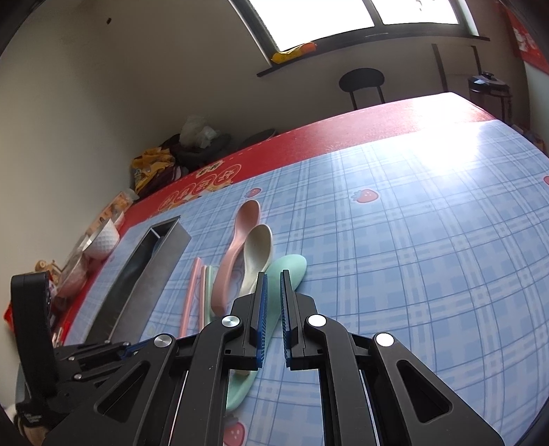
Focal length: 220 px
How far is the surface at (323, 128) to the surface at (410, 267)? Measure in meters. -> 0.377 m.
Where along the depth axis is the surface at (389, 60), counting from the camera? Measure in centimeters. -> 78.5 cm.
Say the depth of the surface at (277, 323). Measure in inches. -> 6.2 in.
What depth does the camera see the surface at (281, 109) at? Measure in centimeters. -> 111.1 cm.
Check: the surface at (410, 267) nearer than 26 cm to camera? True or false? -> True.
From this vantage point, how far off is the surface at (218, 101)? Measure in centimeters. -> 112.4 cm.
